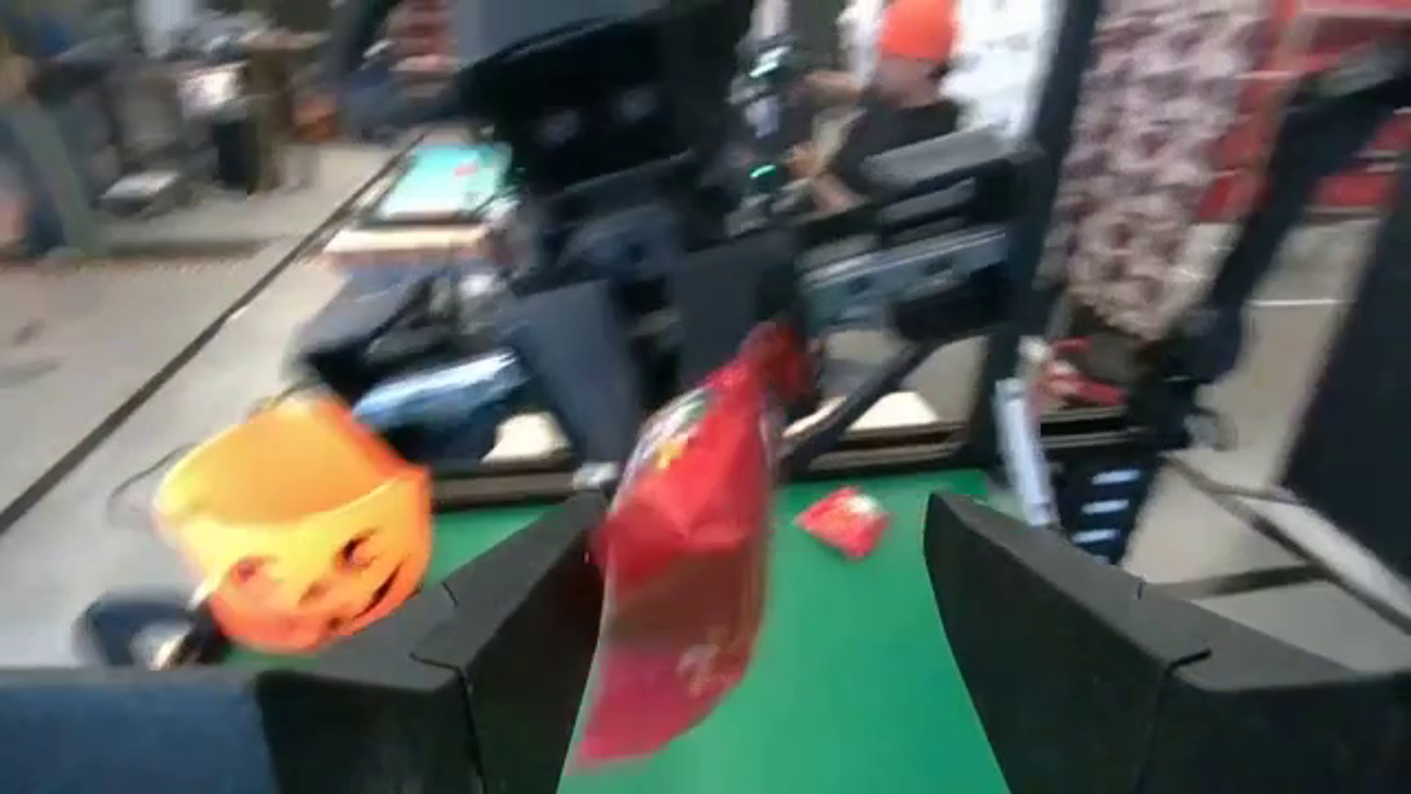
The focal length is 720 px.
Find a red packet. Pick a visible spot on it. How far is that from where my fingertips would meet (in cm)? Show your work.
Where the fingertips would meet: pixel (776, 528), depth ~ 11.0 cm
Red packet: pixel (845, 519), depth ~ 68.1 cm
Forward = object depth - fingertip depth = 68.1 - 11.0 = 57.1 cm
Right of the fingertips ~ 11.9 cm
Down from the fingertips ~ 9.2 cm
Total distance = sqrt(forward**2 + right**2 + down**2) = sqrt(57.1**2 + 11.9**2 + 9.2**2) = 59.0 cm
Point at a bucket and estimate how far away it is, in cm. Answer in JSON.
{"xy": [292, 499], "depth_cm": 59.6}
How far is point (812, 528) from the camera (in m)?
0.680
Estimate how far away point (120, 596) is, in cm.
53.0
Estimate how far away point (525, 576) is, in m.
0.075
